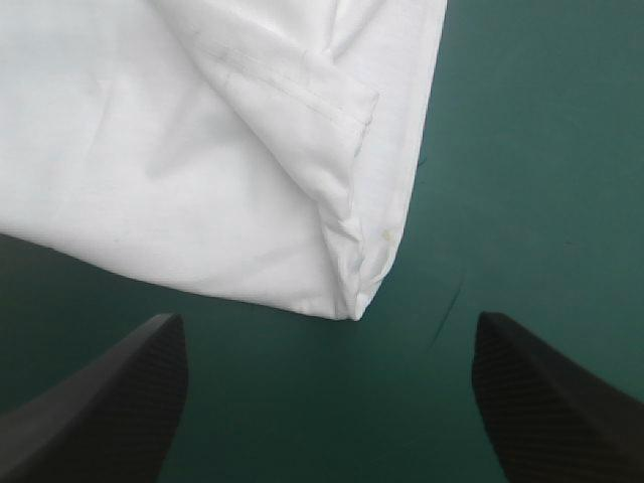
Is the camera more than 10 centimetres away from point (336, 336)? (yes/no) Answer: Yes.
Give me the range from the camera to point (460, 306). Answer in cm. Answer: 26.3 centimetres.
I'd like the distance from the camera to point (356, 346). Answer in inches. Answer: 10.3 inches.
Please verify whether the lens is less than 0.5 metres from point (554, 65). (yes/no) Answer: Yes.
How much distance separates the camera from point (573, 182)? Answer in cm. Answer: 26.3 centimetres.
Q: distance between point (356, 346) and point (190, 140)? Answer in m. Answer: 0.139 metres.
